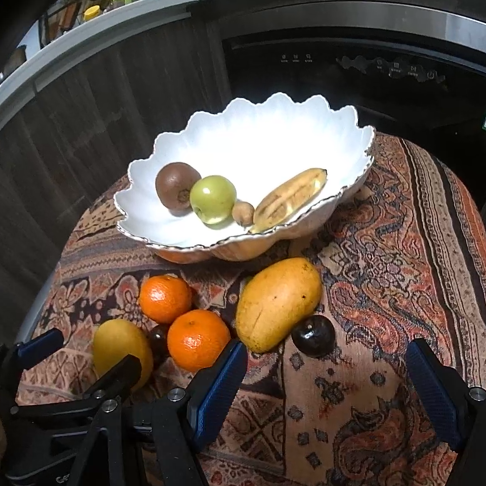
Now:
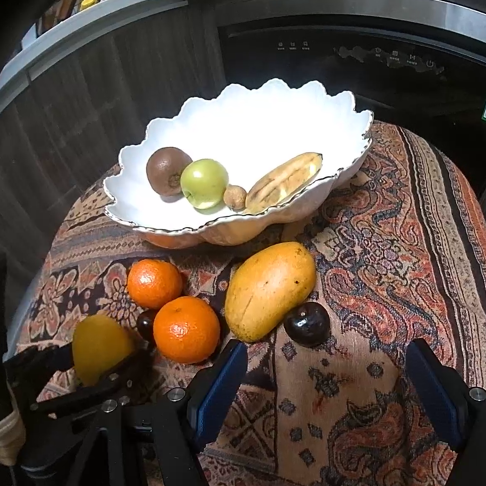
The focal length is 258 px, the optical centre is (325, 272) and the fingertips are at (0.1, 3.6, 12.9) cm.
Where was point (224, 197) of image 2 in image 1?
[232, 213]
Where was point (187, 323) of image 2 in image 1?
[201, 335]
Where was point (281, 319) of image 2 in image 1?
[289, 331]
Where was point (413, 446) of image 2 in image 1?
[413, 450]
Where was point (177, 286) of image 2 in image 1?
[188, 300]
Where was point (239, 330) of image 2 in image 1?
[249, 341]
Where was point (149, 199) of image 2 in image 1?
[159, 213]
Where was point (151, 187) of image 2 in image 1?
[161, 201]
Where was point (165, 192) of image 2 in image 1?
[174, 206]
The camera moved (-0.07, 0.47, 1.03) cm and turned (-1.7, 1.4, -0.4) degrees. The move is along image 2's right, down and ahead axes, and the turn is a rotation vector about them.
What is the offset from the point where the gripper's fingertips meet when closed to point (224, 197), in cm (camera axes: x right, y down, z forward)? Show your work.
Match in image 1: (232, 213)
Lens distortion: too large to triangulate
Depth by eye ≈ 21.8 cm
Right of the camera ≈ -9.4 cm
Down from the camera ≈ -7.0 cm
From the fingertips = (right, down, depth) − fingertips = (-9.4, -7.0, 21.8) − (0.1, 3.6, 12.9) = (-9.5, -10.6, 8.9) cm
If I closed now, would that point be between the fingertips? no
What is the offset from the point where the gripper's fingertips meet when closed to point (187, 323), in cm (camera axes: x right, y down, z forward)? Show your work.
Match in image 1: (201, 335)
Lens distortion: too large to triangulate
Depth by eye ≈ 14.1 cm
Right of the camera ≈ -8.5 cm
Down from the camera ≈ 3.1 cm
From the fingertips = (right, down, depth) − fingertips = (-8.5, 3.1, 14.1) − (0.1, 3.6, 12.9) = (-8.6, -0.5, 1.2) cm
If I closed now, would that point be between the fingertips? no
